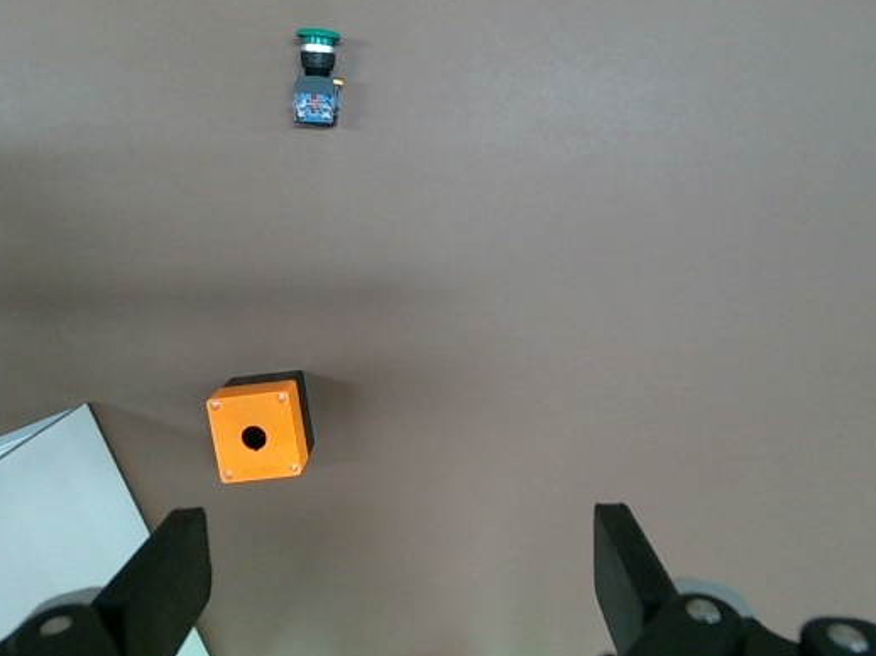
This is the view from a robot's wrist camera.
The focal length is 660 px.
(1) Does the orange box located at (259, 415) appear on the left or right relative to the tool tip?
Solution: left
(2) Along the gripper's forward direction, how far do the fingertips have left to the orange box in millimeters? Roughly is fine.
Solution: 396 millimeters
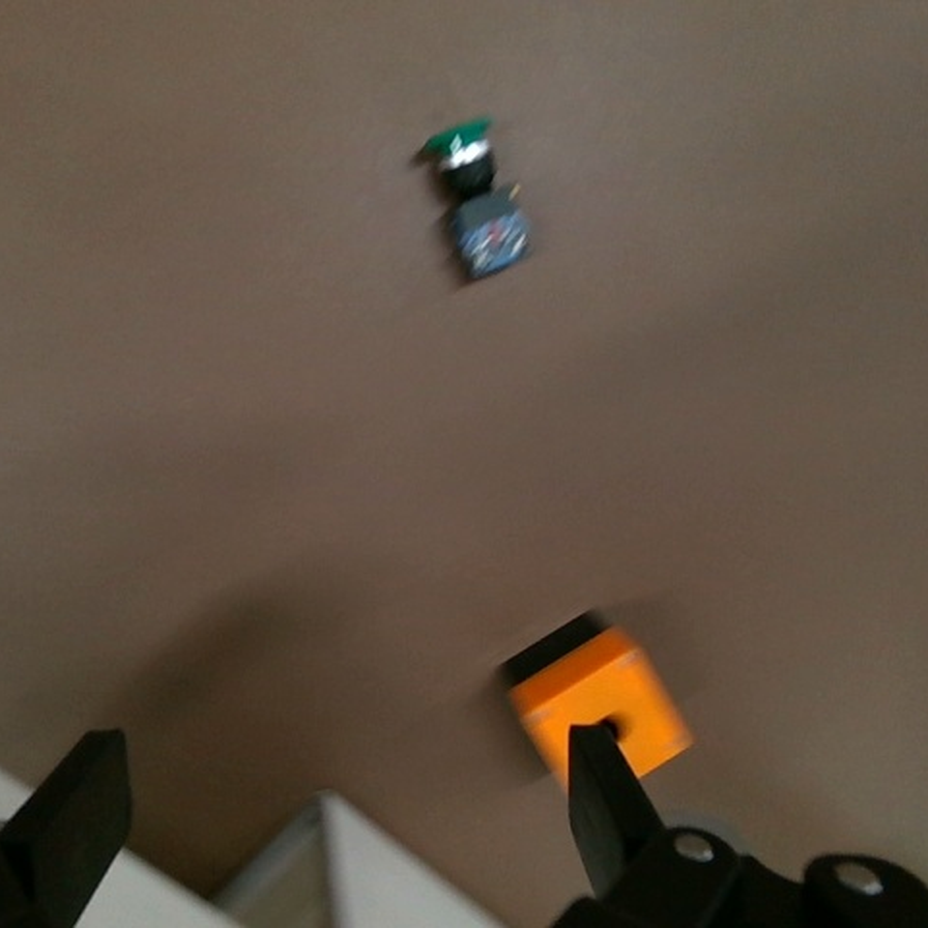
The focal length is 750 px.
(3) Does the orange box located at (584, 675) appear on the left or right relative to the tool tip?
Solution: right
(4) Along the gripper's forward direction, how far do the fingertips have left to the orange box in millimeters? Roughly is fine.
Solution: 263 millimeters
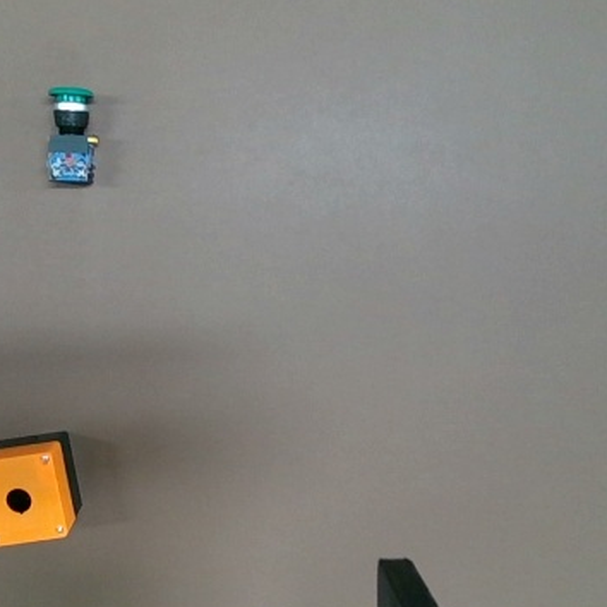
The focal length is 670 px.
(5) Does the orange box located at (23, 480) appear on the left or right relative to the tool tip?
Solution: left
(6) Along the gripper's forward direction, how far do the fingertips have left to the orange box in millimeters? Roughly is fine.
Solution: 398 millimeters
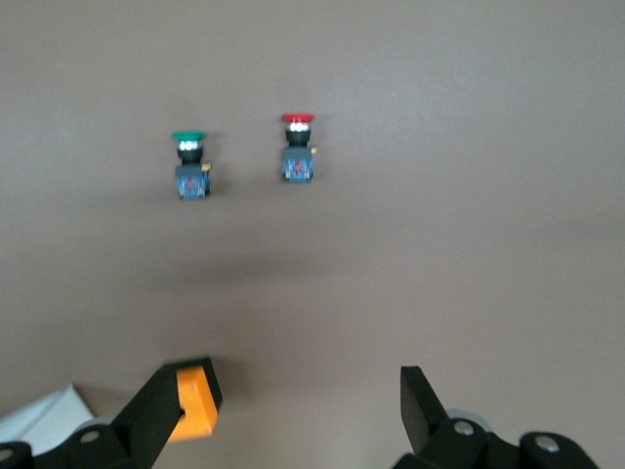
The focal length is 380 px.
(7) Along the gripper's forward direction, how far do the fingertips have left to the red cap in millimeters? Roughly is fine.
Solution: 297 millimeters
